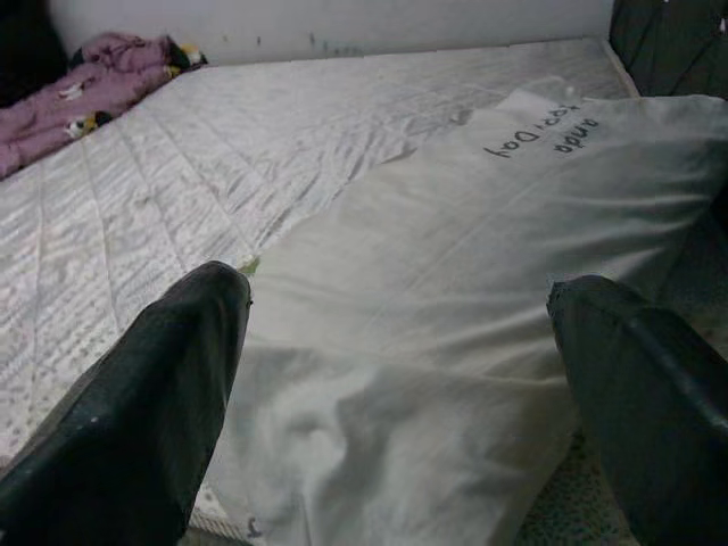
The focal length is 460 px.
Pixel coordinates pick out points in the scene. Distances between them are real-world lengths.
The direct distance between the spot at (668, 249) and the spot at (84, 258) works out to 0.77 metres.
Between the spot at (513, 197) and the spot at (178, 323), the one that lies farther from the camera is the spot at (513, 197).
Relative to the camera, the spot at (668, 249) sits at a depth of 0.40 metres.
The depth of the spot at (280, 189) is 0.81 metres.
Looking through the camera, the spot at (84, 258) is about 0.72 metres away.
